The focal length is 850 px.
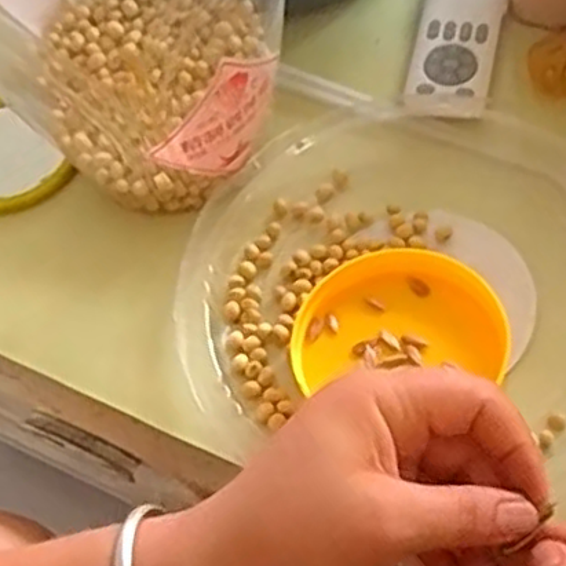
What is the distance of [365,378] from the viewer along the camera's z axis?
288mm

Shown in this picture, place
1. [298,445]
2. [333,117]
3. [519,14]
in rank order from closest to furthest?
[298,445]
[333,117]
[519,14]

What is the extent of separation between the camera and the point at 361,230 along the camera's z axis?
445 millimetres

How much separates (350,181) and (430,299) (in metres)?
0.092

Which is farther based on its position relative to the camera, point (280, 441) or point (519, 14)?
point (519, 14)

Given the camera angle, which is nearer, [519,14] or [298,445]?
[298,445]

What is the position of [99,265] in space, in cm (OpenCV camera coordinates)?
(-9.5, -0.8, 46.6)

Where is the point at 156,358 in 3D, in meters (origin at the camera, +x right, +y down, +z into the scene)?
(-0.061, 0.038, 0.420)

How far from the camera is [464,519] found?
0.886 ft

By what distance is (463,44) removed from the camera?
0.494m

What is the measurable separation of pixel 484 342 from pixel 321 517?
0.539 feet

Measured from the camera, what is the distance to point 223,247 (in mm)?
444

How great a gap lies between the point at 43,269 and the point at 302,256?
14.0 centimetres

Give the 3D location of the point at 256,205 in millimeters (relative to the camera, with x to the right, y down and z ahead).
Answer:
(-13, -39, 462)

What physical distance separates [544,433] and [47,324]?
252 mm

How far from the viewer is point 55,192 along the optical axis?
496 millimetres

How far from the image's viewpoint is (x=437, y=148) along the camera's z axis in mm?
461

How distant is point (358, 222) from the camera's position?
447mm

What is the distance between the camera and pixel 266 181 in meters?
0.465

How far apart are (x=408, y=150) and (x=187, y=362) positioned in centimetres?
16.5

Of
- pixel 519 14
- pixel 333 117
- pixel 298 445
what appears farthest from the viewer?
pixel 519 14

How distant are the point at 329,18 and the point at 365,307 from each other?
215 mm
